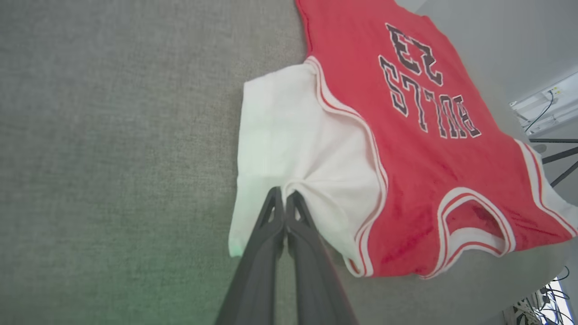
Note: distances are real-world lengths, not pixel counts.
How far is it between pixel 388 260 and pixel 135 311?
0.481ft

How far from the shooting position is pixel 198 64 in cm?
13.5

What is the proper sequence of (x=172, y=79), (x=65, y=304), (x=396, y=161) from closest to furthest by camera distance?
(x=65, y=304), (x=172, y=79), (x=396, y=161)

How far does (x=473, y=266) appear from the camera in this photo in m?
0.21

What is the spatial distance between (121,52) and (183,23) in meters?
0.04

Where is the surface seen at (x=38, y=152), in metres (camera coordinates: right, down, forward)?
(-0.108, -0.001, 0.092)

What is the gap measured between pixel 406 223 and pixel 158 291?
16.1 centimetres

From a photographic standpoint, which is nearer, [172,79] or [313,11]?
[172,79]

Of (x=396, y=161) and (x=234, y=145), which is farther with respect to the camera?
(x=396, y=161)

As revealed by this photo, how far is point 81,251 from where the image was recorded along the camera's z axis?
0.09m

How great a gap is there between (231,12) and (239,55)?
0.04m

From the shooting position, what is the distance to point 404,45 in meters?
0.25

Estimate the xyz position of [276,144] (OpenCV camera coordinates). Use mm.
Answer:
(-6, -6, 125)

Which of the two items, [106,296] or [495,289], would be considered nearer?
[106,296]

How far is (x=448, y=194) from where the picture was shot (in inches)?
7.72

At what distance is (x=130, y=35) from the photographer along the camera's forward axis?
4.90 inches

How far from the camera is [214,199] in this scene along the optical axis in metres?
0.12

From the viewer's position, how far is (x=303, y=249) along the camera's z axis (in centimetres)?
6.8

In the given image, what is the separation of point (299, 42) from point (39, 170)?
177 millimetres

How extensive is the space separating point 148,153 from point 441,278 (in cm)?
24.0

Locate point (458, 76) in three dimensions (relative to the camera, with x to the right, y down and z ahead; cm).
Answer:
(24.2, -11.2, 30.5)

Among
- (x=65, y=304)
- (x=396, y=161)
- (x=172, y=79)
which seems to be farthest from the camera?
(x=396, y=161)

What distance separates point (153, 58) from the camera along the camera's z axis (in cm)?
12.5
